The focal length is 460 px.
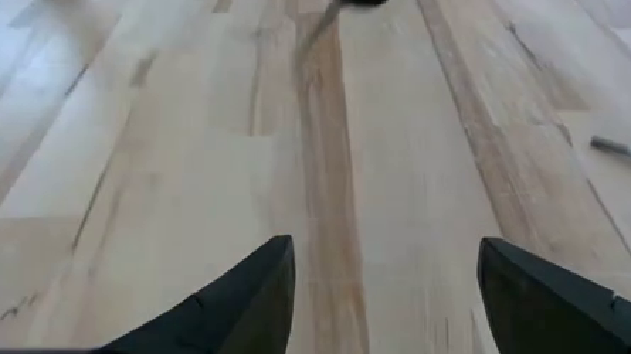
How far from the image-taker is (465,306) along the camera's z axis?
186mm

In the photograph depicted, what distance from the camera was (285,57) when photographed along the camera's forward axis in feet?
1.10

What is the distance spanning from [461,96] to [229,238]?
176 mm

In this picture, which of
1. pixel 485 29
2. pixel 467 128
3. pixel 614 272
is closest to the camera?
pixel 614 272

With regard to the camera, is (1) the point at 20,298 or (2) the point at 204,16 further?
(2) the point at 204,16

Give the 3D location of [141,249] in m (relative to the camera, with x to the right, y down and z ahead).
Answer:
(-0.079, 0.033, 0.215)

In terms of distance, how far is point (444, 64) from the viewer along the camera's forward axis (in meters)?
0.32

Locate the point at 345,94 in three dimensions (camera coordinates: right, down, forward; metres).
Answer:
(0.020, -0.054, 0.301)

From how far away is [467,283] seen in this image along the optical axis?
0.19 metres

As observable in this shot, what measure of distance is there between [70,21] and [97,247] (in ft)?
0.84

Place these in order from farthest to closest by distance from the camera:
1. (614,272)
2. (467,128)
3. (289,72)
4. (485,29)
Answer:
1. (485,29)
2. (289,72)
3. (467,128)
4. (614,272)

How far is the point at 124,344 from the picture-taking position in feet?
0.20

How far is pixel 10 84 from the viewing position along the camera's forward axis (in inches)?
12.63

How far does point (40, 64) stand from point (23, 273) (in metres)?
0.19

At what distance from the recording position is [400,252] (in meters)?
0.21

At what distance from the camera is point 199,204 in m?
0.23

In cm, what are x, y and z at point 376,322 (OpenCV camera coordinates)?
(2.5, 5.8, 18.3)

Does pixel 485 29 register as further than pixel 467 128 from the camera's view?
Yes

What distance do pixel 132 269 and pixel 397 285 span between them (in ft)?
0.38

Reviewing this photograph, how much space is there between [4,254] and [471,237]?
0.702 feet

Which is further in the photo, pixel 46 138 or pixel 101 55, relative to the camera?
pixel 101 55

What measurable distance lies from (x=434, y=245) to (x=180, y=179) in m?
0.14

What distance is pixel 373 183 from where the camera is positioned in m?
0.24
